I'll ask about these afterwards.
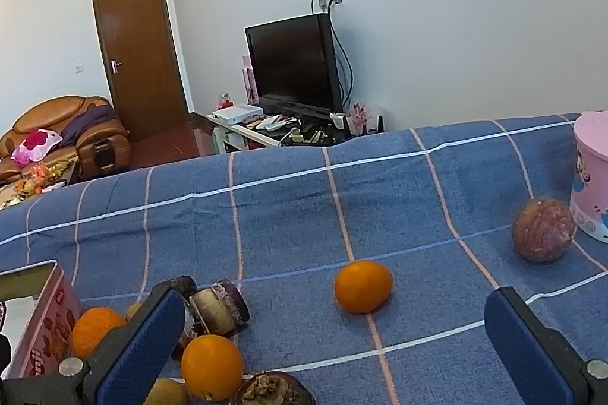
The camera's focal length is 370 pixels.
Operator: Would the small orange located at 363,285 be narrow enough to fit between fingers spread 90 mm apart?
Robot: yes
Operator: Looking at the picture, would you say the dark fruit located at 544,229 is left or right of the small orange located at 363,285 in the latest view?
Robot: right
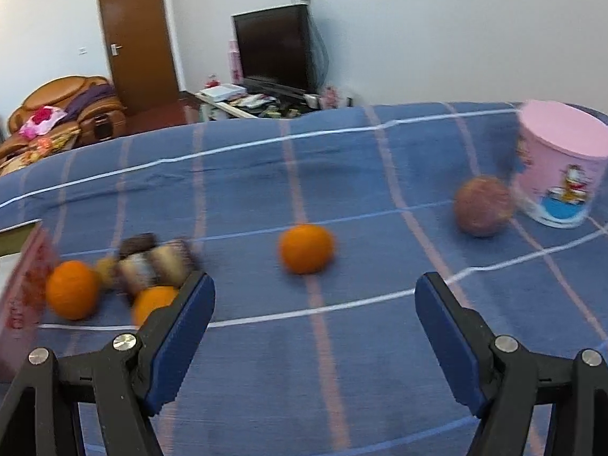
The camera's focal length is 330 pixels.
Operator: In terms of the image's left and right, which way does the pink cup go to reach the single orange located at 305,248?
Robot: left
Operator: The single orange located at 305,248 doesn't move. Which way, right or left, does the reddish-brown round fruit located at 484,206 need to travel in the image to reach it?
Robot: left
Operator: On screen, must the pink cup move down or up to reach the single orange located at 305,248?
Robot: down
